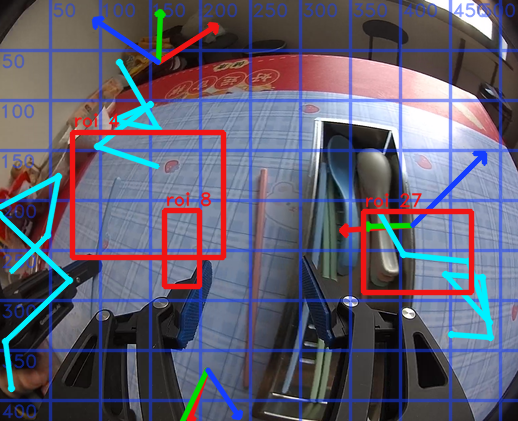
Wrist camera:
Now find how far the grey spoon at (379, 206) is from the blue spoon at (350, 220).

0.034 metres.

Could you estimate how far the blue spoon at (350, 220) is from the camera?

0.165 metres.

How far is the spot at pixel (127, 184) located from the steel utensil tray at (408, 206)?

0.373 metres.

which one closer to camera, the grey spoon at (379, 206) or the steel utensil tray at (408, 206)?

The steel utensil tray.

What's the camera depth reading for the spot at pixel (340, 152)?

0.203 metres.

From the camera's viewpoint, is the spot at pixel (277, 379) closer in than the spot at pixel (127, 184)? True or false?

True.

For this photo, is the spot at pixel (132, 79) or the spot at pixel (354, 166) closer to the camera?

The spot at pixel (354, 166).

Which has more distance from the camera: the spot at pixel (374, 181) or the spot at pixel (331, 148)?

The spot at pixel (331, 148).

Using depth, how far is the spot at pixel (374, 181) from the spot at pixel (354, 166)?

0.036 metres.

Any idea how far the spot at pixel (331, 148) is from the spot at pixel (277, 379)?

0.224 metres.

